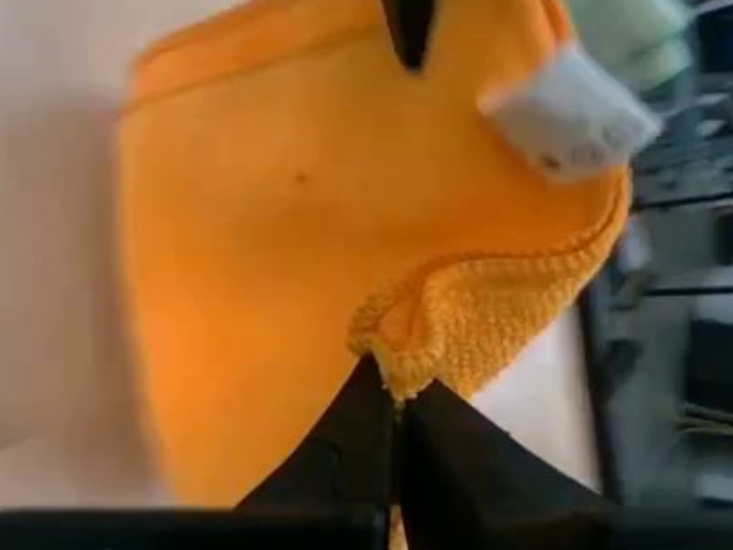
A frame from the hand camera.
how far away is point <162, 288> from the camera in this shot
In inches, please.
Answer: 6.6 in
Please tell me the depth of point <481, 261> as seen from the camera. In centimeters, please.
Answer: 10.3 cm
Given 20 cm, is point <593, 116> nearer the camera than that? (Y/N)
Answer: Y
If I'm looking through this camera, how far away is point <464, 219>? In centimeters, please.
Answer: 11.8 cm
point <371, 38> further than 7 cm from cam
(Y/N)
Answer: Y
